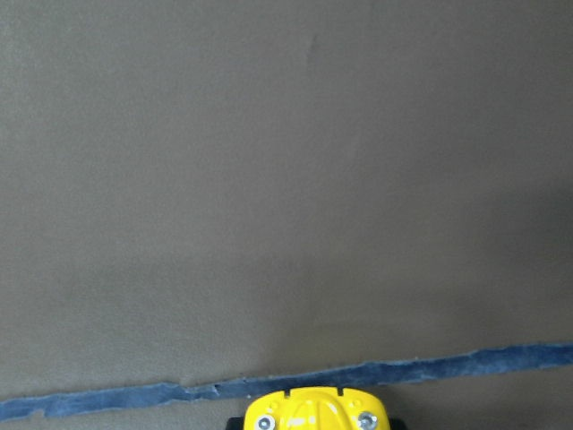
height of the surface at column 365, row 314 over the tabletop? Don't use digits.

zero centimetres

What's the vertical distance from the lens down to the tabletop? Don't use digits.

thirteen centimetres

